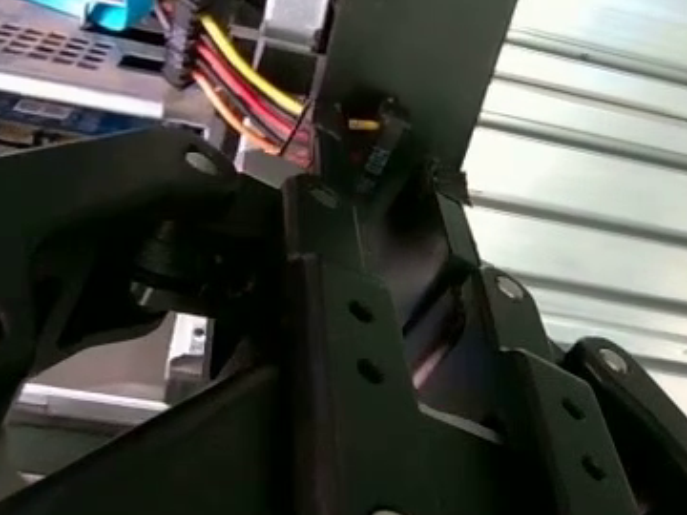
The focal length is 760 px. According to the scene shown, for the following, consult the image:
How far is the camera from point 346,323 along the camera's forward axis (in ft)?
0.295

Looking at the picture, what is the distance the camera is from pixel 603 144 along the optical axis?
36.5 cm

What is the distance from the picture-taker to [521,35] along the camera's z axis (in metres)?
0.334

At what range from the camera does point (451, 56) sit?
15.9cm

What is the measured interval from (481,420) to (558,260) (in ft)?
1.015

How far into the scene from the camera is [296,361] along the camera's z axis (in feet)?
0.278

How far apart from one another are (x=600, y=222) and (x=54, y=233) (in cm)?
34.5

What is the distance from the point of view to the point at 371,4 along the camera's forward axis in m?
0.152

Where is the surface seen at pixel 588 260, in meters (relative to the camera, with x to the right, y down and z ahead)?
(0.129, 0.001, 0.400)

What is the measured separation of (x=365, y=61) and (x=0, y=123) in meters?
0.092

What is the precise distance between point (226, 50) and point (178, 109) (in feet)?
0.145

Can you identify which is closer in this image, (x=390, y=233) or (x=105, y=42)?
(x=390, y=233)

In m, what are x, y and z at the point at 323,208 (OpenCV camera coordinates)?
(-0.003, -0.007, 0.116)

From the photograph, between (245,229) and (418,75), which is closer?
(245,229)

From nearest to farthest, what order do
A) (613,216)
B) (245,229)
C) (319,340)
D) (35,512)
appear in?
(35,512) → (319,340) → (245,229) → (613,216)

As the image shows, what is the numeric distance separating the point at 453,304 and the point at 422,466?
2.24 inches

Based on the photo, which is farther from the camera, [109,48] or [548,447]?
[109,48]

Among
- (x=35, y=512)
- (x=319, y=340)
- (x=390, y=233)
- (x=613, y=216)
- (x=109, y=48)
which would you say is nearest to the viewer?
(x=35, y=512)

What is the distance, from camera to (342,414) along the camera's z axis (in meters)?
0.076

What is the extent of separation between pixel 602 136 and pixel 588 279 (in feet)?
0.272

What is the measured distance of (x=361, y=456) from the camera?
2.86 inches

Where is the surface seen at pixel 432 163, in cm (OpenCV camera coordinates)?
(1.9, -2.1, 16.5)

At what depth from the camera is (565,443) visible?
0.090 metres
